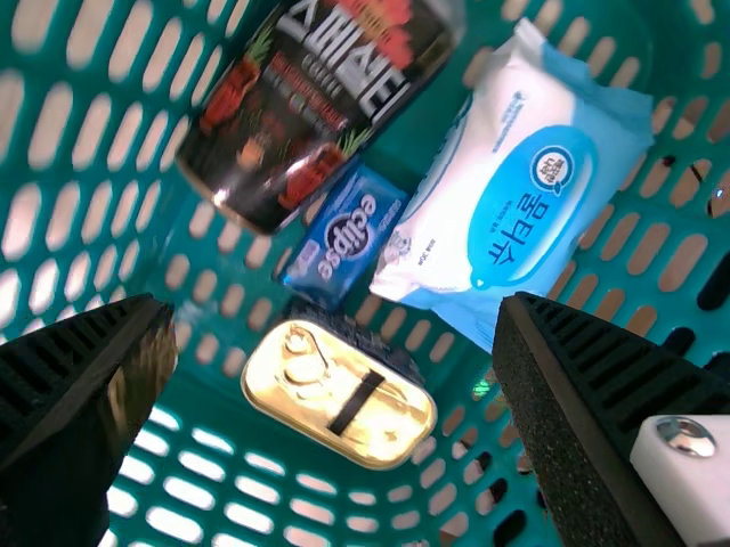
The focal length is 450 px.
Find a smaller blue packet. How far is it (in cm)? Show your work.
Location: (361, 211)
Edge pixels: (307, 298), (382, 177)
Span in the image = √((382 − 307)² + (298 − 177)²) = 142 px
Physical span ≈ 7.5 cm
Depth = focal length × physical span / span in the image = 450 × 7.5 / 142 = 23.8 cm
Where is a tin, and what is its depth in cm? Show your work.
Location: (363, 405)
Edge pixels: (260, 343), (429, 433)
Span in the image = √((429 − 260)² + (433 − 343)²) = 191 px
Physical span ≈ 10.1 cm
Depth = focal length × physical span / span in the image = 450 × 10.1 / 191 = 23.8 cm
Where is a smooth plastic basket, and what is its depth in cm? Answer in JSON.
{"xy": [105, 79], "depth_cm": 14.4}
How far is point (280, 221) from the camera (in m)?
0.201
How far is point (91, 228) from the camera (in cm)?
18.2
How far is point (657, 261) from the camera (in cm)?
18.4
